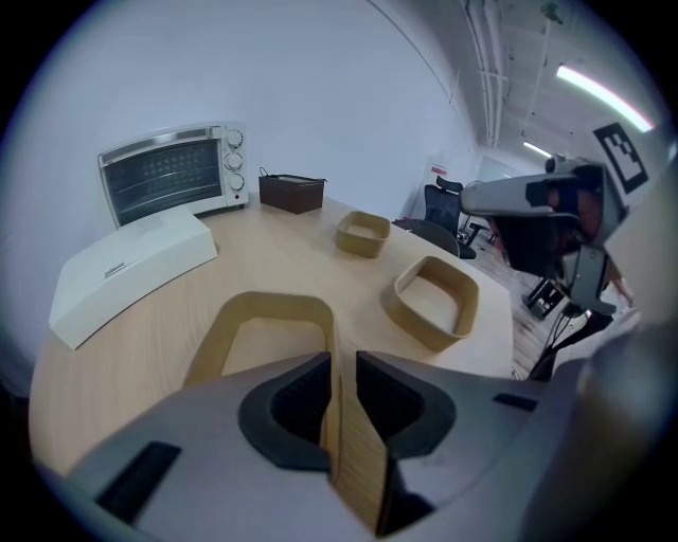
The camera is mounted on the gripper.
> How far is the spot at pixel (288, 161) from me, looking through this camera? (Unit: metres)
Roughly 0.676 metres
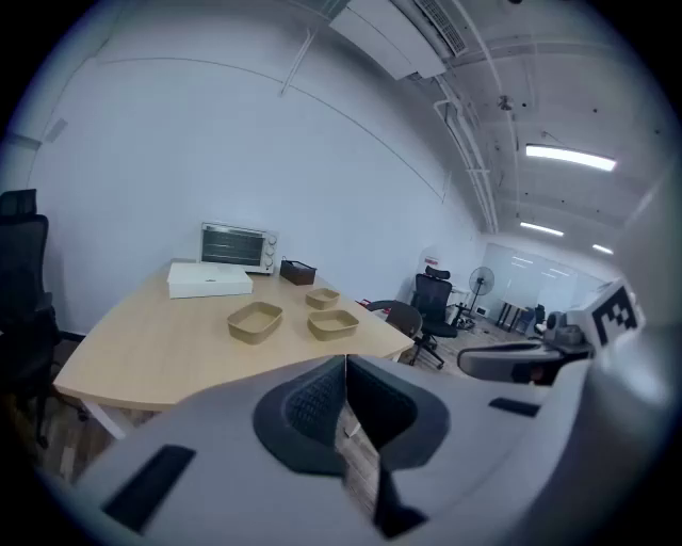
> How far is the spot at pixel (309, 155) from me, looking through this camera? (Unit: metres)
Roughly 1.038 metres
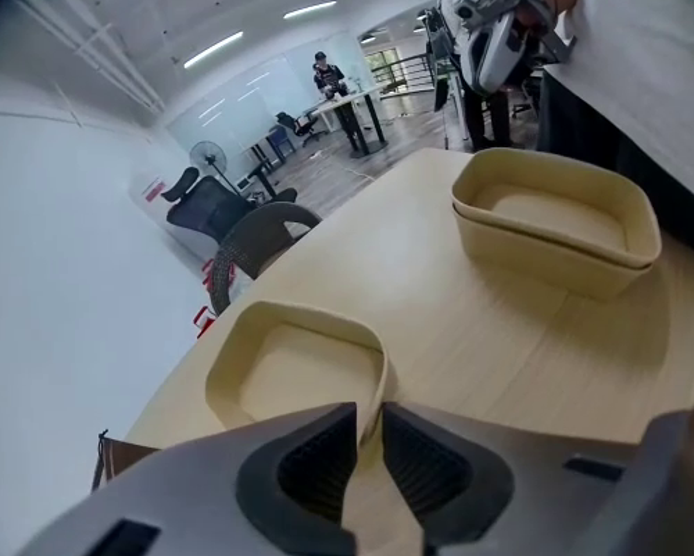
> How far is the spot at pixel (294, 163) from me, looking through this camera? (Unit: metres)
Roughly 3.660 metres
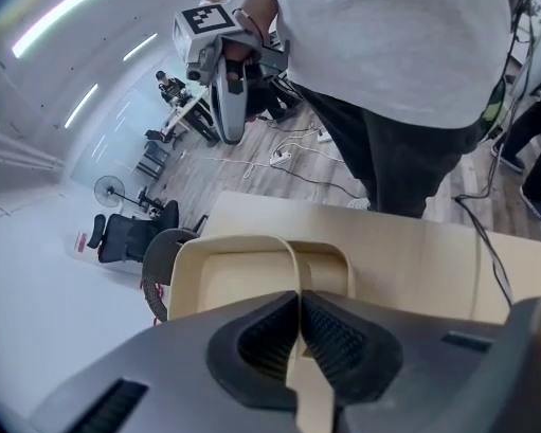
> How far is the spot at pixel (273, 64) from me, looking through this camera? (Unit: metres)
Roughly 0.161 metres
